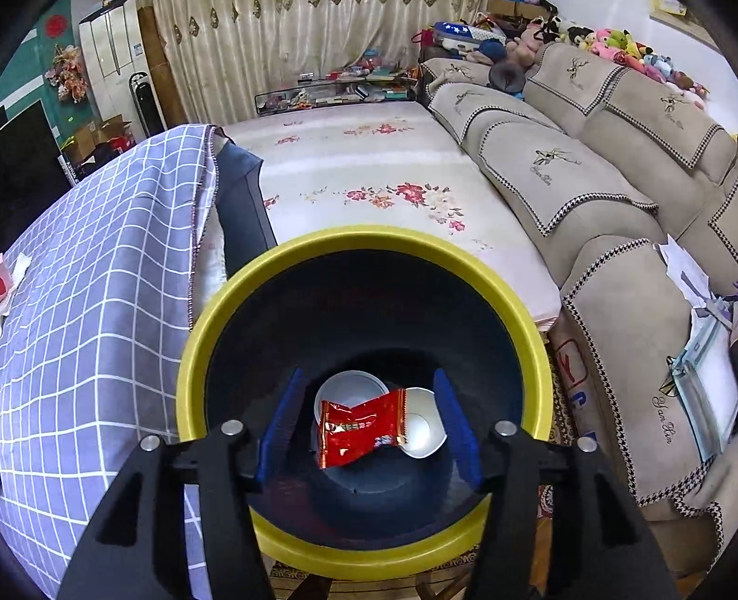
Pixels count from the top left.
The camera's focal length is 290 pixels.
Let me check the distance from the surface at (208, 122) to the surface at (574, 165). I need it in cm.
About 276.3 cm
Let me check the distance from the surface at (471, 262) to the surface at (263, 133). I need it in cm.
About 189.6 cm
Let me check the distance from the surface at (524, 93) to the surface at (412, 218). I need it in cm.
About 134.8 cm
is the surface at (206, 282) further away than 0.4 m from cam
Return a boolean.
False
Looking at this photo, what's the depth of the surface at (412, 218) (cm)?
About 94.7 cm
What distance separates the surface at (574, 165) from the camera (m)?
About 0.681 m
